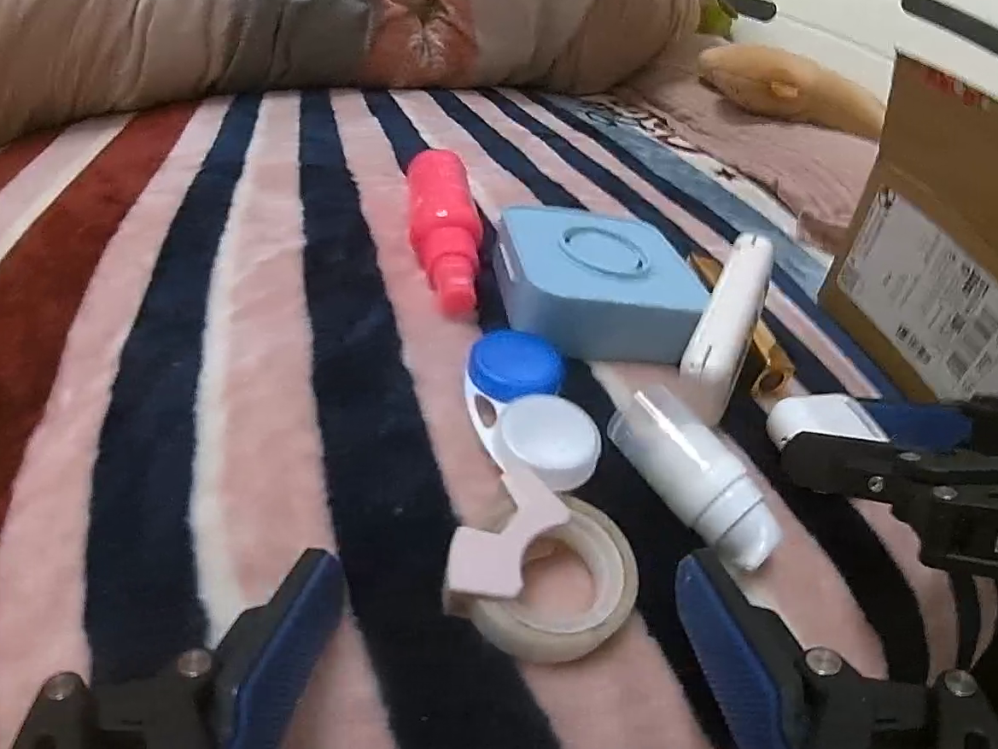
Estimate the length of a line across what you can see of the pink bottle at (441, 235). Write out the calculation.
True size ≈ 3.2 cm
Endpoints: (409, 237), (483, 233)
Apparent size = sqrt((483 - 409)^2 + (237 - 233)^2) = 74 px
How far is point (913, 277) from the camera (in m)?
0.22
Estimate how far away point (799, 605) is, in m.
0.13
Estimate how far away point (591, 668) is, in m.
0.11
